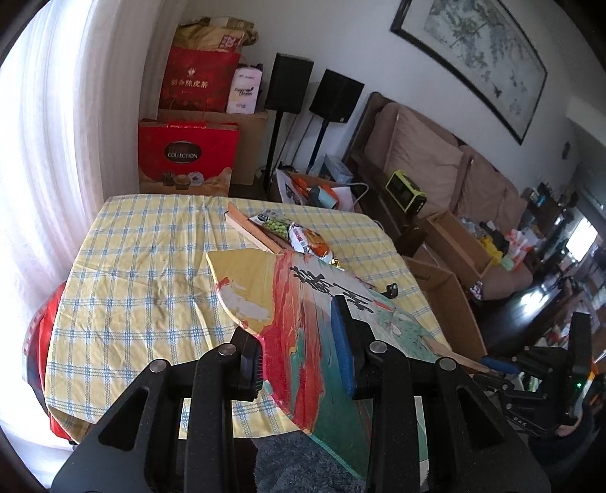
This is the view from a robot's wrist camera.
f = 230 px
Q: From this vantage point, how far off is the fan seen at (x=303, y=322) in cm? Digits only.
A: 11
Q: How much further away from here is the point at (x=309, y=128) than the point at (x=153, y=198) in cm? Digits only.
A: 70
Q: Of the point at (x=136, y=399) and the point at (x=423, y=88), which sits deeper in the scene?
A: point at (x=423, y=88)
Q: For this image, determine the depth of the point at (x=272, y=230). Report lengths in cm. Digits only.
A: 37
Q: What's the straight distance from the fan seen at (x=303, y=322) over to the point at (x=136, y=399) in cm? Digits only.
A: 8
Q: So how far is the point at (x=309, y=128) from the point at (x=153, y=198) in cm? Digits only.
A: 92
Q: Looking at this photo, what's the depth of the point at (x=302, y=128) in cm? Digits only.
A: 108
Q: What depth would a depth sensor at the camera report for the point at (x=482, y=164) in cm? Digits only.
A: 116
